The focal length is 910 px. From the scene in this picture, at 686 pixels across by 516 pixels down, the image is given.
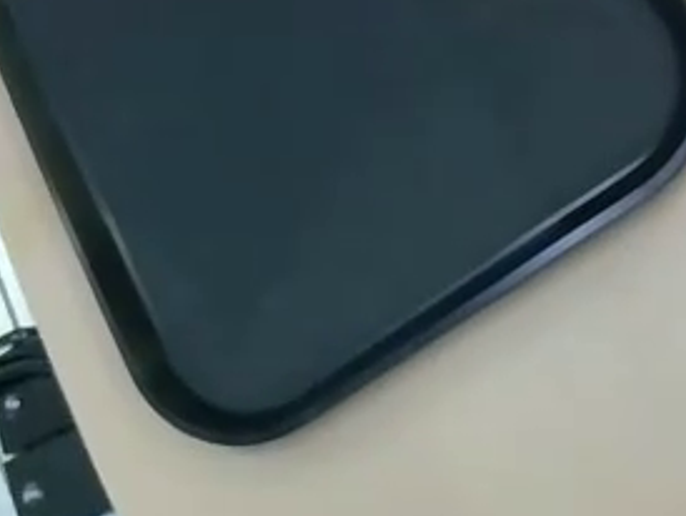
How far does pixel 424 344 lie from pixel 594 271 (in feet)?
0.218

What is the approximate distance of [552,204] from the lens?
31.6 centimetres

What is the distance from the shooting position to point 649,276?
0.305 m

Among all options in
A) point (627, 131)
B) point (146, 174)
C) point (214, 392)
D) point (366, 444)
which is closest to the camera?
point (627, 131)

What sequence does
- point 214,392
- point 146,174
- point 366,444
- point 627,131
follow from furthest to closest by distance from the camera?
1. point 146,174
2. point 214,392
3. point 366,444
4. point 627,131

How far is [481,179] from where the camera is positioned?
330 mm

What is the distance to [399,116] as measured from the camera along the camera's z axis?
0.349 meters

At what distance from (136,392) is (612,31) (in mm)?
243

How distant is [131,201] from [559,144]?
18.9 cm

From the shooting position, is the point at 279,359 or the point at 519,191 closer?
the point at 519,191

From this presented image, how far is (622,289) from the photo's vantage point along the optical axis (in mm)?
308

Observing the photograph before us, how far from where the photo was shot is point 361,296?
343 mm

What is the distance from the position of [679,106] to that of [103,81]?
258 mm

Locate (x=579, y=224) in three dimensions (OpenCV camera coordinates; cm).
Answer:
(8.2, -1.3, 31.1)

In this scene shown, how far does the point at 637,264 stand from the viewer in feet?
1.010

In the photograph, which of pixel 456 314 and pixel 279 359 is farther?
pixel 279 359

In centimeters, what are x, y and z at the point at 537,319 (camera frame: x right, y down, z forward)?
(6.9, 2.1, 31.9)

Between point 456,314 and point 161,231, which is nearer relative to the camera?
point 456,314

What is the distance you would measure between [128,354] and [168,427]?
0.035 metres

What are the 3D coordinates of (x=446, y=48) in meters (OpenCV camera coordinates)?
(0.040, -0.082, 0.346)

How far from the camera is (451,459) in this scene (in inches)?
12.70

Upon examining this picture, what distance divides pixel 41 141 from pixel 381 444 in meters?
0.218

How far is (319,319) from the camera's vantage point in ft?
1.146
